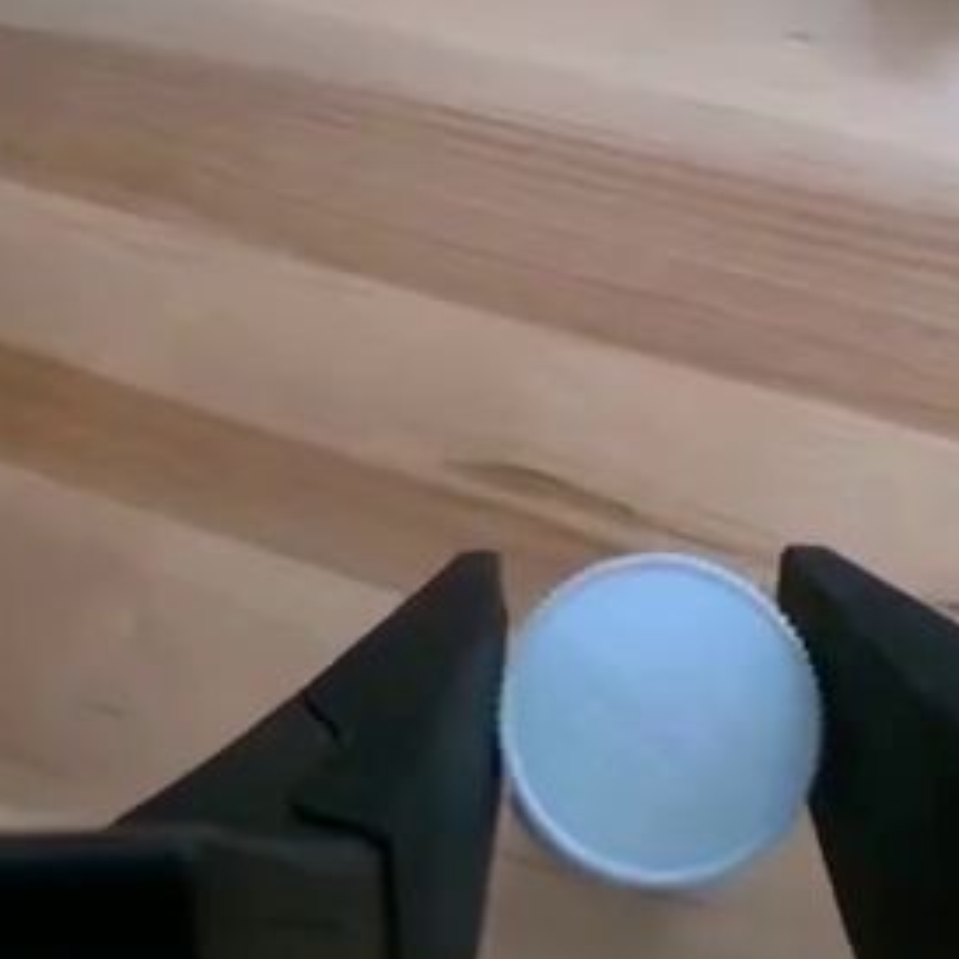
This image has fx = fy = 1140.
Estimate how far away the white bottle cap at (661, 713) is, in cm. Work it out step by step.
Real size ≈ 2.6 cm
Edge pixels: (661, 554), (661, 890)
Size in pixels = 890 - 554 = 336 px
Distance from the camera = focal length · real size / size in pixels = 1140 · 2.6 / 336 = 8.8 cm
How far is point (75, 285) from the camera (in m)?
0.179
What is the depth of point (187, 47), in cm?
19.4
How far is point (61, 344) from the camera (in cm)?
17.6
